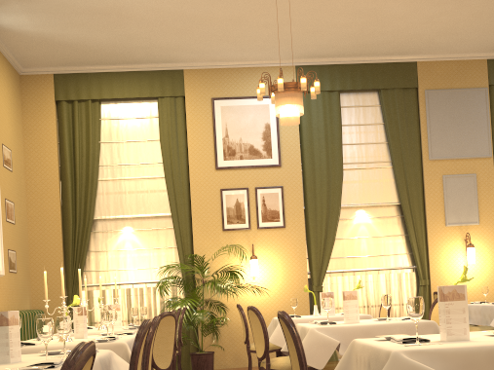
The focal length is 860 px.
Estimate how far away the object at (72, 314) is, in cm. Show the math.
Edges: (76, 294), (72, 335)
Real size ≈ 33.8 cm
Apparent size = √((76 − 72)² + (335 − 294)²) = 41 px
Depth = focal length × real size ÷ apparent size = 860 × 33.8 ÷ 41 = 709.0 cm
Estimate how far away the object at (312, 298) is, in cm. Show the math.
Edges: (306, 284), (314, 315)
Real size ≈ 37.1 cm
Apparent size = √((314 − 306)² + (315 − 284)²) = 32 px
Depth = focal length × real size ÷ apparent size = 860 × 37.1 ÷ 32 = 997.1 cm
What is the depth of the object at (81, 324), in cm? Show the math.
Edges: (80, 306), (80, 339)
Real size ≈ 28.3 cm
Apparent size = 339 − 306 = 33 px
Depth = focal length × real size ÷ apparent size = 860 × 28.3 ÷ 33 = 737.5 cm
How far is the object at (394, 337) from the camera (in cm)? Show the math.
Edges: (375, 337), (413, 337)
Real size ≈ 20.6 cm
Apparent size = 413 − 375 = 38 px
Depth = focal length × real size ÷ apparent size = 860 × 20.6 ÷ 38 = 466.2 cm
